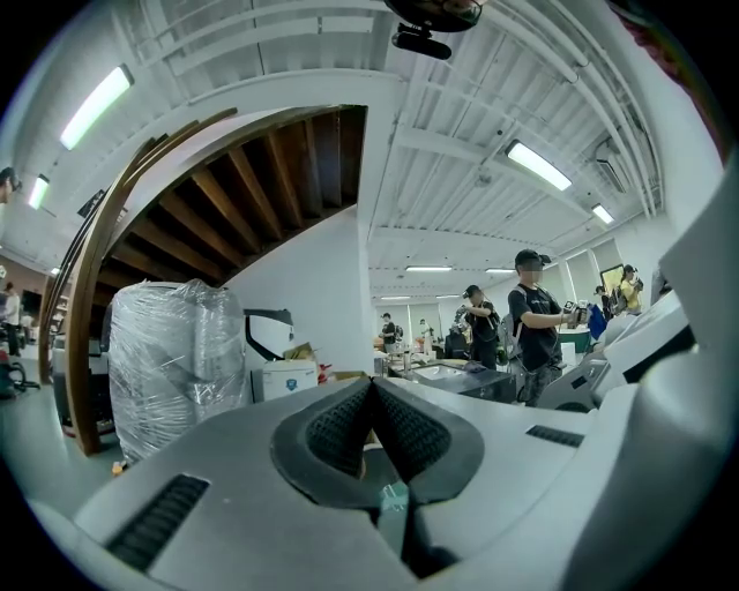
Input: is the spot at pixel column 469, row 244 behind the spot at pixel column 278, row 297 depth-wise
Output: Yes
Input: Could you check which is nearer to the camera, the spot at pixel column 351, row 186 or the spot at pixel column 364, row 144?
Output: The spot at pixel column 364, row 144 is the nearer one.
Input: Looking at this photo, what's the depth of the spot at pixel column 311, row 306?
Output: About 2.20 meters from the camera.
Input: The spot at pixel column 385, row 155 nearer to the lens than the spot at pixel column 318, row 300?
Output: Yes
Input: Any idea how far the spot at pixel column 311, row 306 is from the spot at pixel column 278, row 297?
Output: About 0.45 meters, straight-line.
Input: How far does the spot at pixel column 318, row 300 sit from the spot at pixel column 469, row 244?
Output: About 4.21 meters apart.
